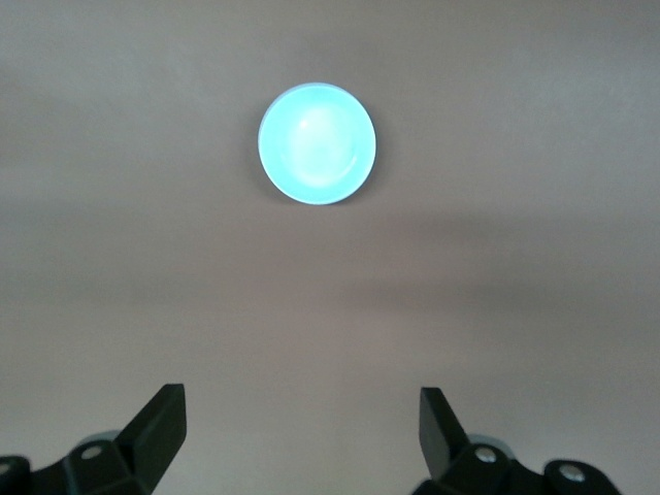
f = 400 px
Input: Determine whether the blue bowl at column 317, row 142 is within 700 mm of the end-effector fingertips.
Options: No | Yes
Output: Yes
